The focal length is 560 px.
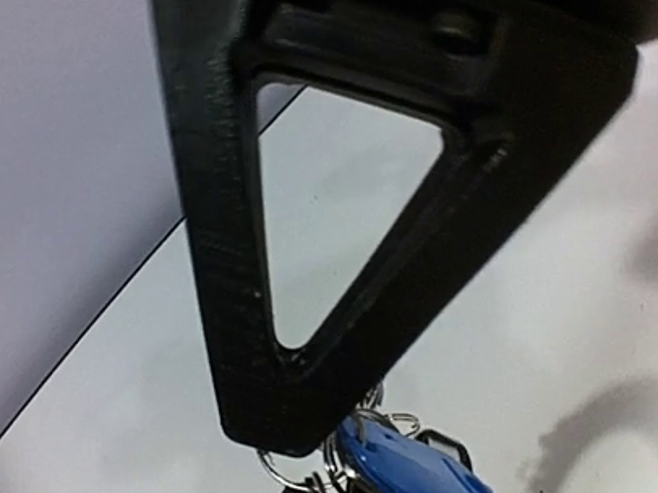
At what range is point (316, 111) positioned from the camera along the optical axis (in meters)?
0.664

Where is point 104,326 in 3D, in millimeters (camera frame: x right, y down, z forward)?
(-252, 93, 589)

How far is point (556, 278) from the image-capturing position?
36.5 centimetres

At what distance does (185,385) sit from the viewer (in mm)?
473

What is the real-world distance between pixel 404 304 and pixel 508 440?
0.272 m

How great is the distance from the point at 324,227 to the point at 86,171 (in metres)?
0.288

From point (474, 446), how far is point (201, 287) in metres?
0.288

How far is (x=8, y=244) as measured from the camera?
547 mm

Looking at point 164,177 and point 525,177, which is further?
point 164,177

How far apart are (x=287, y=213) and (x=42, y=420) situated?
35.3 cm

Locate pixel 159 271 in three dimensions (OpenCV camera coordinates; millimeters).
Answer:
(-190, 29, 606)

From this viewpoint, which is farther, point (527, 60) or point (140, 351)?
point (140, 351)

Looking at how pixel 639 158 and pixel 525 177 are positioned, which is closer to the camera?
pixel 525 177

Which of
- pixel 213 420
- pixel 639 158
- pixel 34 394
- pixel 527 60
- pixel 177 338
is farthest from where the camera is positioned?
pixel 34 394

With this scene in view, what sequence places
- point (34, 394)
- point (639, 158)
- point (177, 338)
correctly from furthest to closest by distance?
1. point (34, 394)
2. point (177, 338)
3. point (639, 158)

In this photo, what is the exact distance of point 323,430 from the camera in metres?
0.092

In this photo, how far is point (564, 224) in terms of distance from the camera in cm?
38.9

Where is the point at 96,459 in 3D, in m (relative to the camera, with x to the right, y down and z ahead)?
(-0.214, 0.201, 0.462)

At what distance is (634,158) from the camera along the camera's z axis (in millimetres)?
390

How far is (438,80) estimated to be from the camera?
0.069 m

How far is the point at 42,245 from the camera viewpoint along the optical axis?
0.575 meters

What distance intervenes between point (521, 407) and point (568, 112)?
293mm
